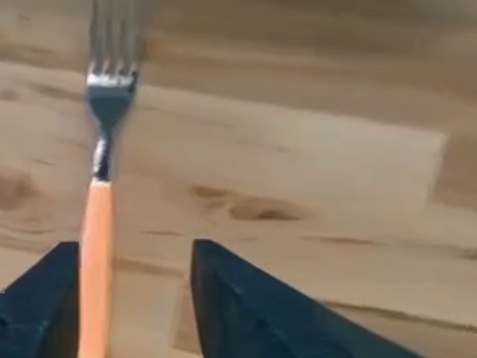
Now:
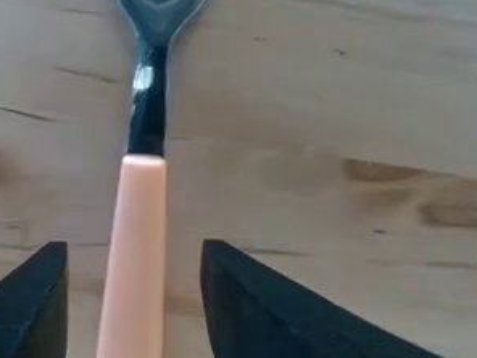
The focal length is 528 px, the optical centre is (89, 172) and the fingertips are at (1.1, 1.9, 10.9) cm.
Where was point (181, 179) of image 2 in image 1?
[119, 195]
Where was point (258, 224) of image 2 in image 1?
[155, 218]
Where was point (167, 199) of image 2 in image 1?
[112, 205]
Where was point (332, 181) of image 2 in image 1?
[189, 196]
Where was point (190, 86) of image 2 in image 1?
[122, 150]
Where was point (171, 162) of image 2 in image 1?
[114, 185]
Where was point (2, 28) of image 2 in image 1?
[33, 120]
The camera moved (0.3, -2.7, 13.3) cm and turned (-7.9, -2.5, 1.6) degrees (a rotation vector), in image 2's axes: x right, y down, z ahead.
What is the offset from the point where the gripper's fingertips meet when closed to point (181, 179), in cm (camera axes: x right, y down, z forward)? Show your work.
In image 1: (119, 195)
Lens distortion: small
Corrected for the turn = (119, 195) rotated by (7.9, 2.5, -1.6) degrees = (142, 121)
Parallax in y = 121 − 179 = -58 px
Pixels from centre = 121 − 172 = -51 px
Depth = (focal length × move down − pixels from centre × move ahead) ÷ parallax = (528 × (-2.7) − (-51) × 13.3) ÷ (-58) = (-1425.6 − (-678.3)) ÷ (-58) = -747.3 ÷ (-58) = 12.9 cm
Right of the camera = (x − centre x) × depth ÷ focal length = (181 − 89) × 12.9 ÷ 528 = 2.2 cm
Down from the camera = (y − centre y) × depth ÷ focal length = (179 − 172) × 12.9 ÷ 528 = 0.2 cm
From the fingertips = (right, down, depth) − fingertips = (2.2, 0.2, 12.9) − (1.1, 1.9, 10.9) = (1.1, -1.7, 2.0) cm
Is that point where the fingertips would close? no
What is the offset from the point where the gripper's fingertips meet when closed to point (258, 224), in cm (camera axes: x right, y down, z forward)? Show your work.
In image 1: (155, 218)
Lens distortion: small
Corrected for the turn = (155, 218) rotated by (7.9, 2.5, -1.6) degrees = (179, 143)
Parallax in y = 143 − 224 = -81 px
Pixels from centre = 143 − 172 = -29 px
Depth = (focal length × move down − pixels from centre × move ahead) ÷ parallax = (528 × (-2.7) − (-29) × 13.3) ÷ (-81) = (-1425.6 − (-385.7)) ÷ (-81) = -1039.9 ÷ (-81) = 12.8 cm
Right of the camera = (x − centre x) × depth ÷ focal length = (258 − 89) × 12.8 ÷ 528 = 4.1 cm
Down from the camera = (y − centre y) × depth ÷ focal length = (224 − 172) × 12.8 ÷ 528 = 1.3 cm
From the fingertips = (right, down, depth) − fingertips = (4.1, 1.3, 12.8) − (1.1, 1.9, 10.9) = (3.0, -0.6, 1.9) cm
Is that point where the fingertips would close? no
